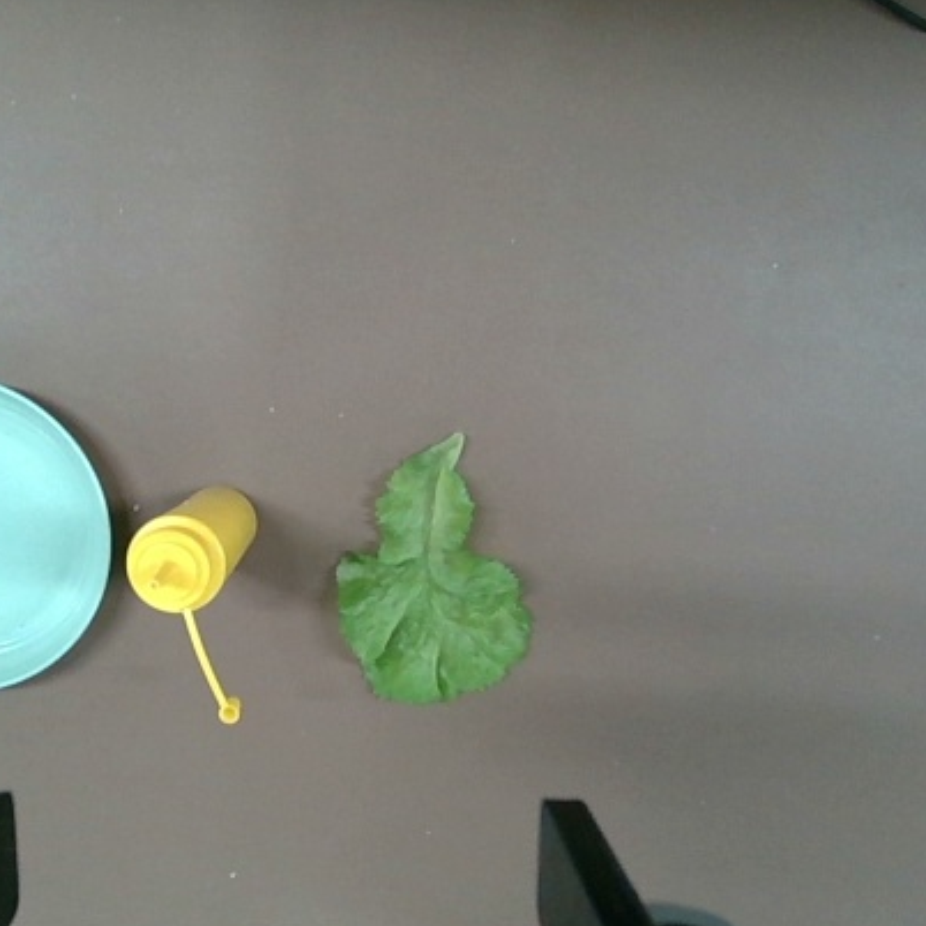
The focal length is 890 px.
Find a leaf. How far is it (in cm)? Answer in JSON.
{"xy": [434, 616], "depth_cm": 55.9}
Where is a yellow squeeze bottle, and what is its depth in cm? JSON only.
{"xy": [187, 549], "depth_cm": 41.2}
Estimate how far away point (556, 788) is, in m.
0.583
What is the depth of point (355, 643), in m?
0.558
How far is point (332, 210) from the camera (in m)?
0.535
